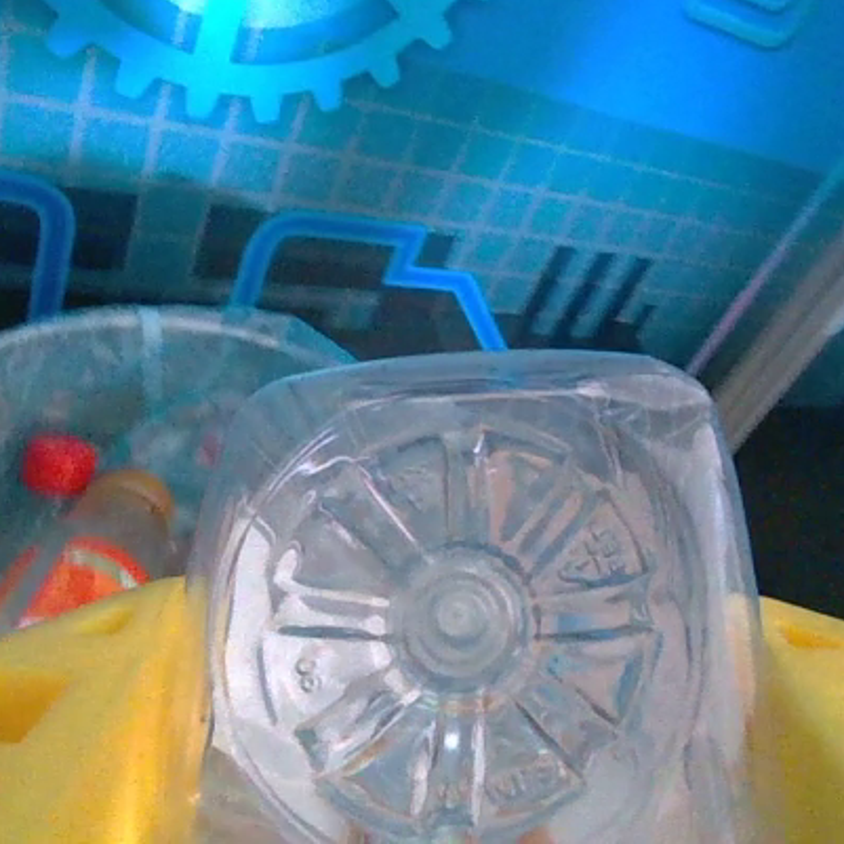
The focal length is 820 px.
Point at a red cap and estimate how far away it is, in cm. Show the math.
Location: (57, 464)
Endpoints: (22, 465), (95, 465)
Size in the image = 95 - 22 = 73 px
Actual size ≈ 3.1 cm
Distance from the camera = focal length · actual size / size in the image = 820 · 3.1 / 73 = 34.8 cm
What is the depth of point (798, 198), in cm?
69.7
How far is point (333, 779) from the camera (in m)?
0.07
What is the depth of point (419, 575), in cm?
8.1
